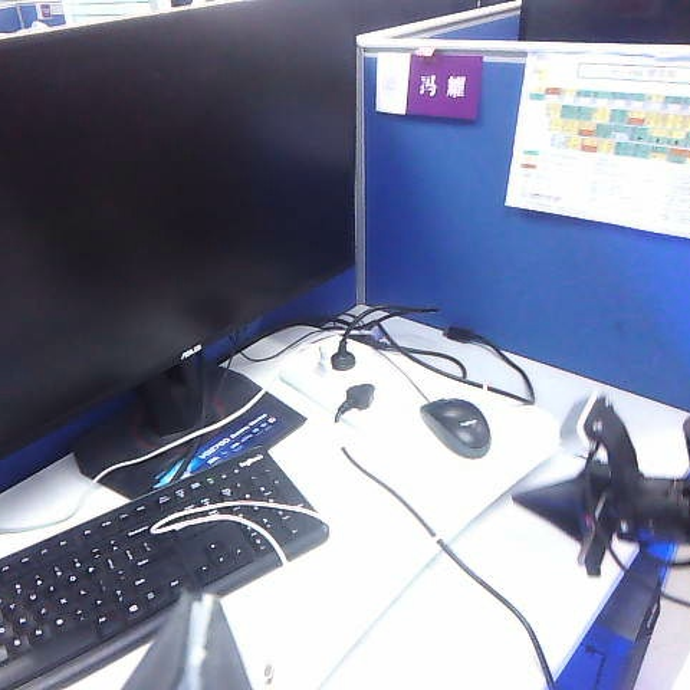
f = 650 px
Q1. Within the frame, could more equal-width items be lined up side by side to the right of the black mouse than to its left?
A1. No.

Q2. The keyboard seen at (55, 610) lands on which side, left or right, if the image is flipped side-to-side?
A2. Right.

